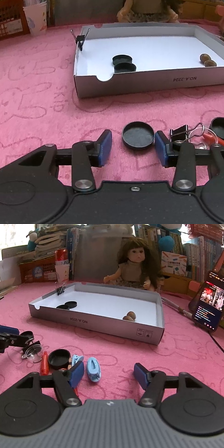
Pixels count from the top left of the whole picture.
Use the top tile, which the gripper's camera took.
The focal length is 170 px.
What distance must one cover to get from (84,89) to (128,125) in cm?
7.7

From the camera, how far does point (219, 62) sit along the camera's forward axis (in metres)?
0.294

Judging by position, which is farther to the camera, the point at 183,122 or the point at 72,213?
the point at 183,122

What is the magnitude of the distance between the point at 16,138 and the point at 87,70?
15.3 cm

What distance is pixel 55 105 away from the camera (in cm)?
22.3

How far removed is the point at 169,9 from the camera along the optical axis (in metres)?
0.427

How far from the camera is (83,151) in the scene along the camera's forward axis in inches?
3.72

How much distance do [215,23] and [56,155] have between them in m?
0.673

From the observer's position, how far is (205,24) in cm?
50.9

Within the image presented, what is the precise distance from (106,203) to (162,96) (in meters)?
0.192

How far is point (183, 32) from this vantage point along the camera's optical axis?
15.42 inches

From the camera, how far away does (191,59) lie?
0.303 meters

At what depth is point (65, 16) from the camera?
0.488 meters

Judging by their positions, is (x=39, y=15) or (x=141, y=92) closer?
(x=141, y=92)

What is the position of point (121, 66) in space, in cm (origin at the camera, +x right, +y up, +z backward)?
(1.4, 7.2, -26.7)

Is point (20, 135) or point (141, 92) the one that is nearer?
point (20, 135)

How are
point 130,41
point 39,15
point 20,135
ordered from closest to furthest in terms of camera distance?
1. point 20,135
2. point 130,41
3. point 39,15

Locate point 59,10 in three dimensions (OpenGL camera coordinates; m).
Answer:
(-0.186, 0.322, -0.474)

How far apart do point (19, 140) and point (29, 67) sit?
0.181m

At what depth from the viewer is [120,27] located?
377 millimetres

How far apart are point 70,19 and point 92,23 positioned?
7.7cm

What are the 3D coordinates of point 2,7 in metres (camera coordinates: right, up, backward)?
(-0.385, 0.329, -0.407)

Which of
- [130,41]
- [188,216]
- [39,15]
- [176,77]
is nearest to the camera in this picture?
[188,216]
